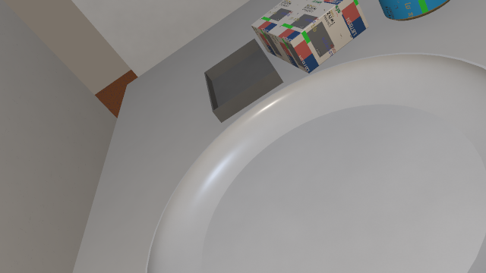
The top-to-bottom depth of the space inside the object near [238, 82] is 16 millimetres.
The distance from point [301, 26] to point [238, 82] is 123 millimetres.
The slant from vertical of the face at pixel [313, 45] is 0 deg.
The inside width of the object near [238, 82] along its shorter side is 81 millimetres.
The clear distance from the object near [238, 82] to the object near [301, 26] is 5 millimetres.
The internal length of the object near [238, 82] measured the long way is 123 millimetres.
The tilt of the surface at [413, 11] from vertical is 0 deg.
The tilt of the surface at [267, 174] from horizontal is 0 deg.
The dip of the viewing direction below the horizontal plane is 29 deg.
